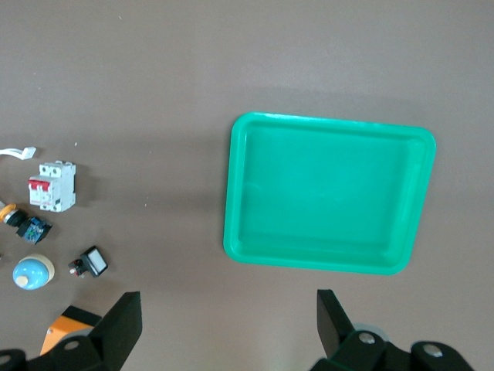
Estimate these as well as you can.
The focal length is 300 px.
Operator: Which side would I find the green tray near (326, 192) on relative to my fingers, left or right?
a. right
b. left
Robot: a
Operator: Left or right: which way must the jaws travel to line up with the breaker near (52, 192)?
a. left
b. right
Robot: a
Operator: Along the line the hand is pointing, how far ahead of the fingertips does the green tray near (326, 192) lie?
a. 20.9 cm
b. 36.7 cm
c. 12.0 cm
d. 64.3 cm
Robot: b
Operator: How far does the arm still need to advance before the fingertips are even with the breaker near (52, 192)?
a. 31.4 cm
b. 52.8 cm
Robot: a
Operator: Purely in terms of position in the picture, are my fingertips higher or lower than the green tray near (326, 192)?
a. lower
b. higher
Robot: a
